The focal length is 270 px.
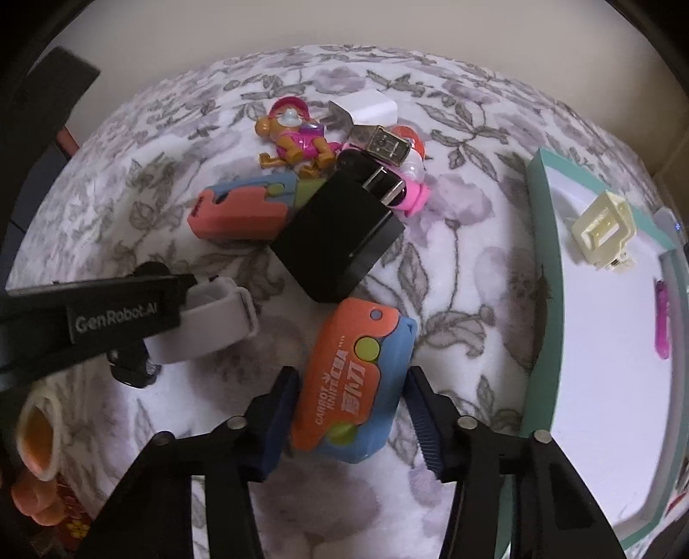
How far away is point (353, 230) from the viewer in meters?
0.107

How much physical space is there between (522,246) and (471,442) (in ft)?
0.438

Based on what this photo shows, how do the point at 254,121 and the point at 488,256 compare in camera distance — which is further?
the point at 254,121

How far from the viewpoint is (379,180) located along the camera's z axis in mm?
114

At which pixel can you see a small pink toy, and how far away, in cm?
[416,194], 12.2 cm

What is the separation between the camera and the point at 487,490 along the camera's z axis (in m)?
0.048

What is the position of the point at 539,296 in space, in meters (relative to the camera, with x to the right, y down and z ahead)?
(0.109, -0.004, 0.124)

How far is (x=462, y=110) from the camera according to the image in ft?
0.637

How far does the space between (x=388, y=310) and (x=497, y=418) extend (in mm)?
82

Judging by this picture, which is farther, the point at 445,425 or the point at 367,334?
the point at 367,334

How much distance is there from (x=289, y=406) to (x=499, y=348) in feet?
0.355

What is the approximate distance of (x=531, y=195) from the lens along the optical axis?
0.151 m

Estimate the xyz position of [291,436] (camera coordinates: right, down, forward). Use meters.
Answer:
(-0.024, 0.056, 0.100)

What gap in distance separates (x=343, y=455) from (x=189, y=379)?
9.4 cm

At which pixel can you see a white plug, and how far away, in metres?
(373, 108), 0.161 metres

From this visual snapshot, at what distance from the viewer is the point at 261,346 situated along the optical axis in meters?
0.130

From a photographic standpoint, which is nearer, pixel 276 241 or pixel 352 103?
pixel 276 241

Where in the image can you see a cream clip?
[603, 232]

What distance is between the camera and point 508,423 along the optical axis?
0.110 m

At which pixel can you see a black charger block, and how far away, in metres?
(340,232), 0.109 metres

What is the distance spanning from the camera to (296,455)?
11.1 centimetres
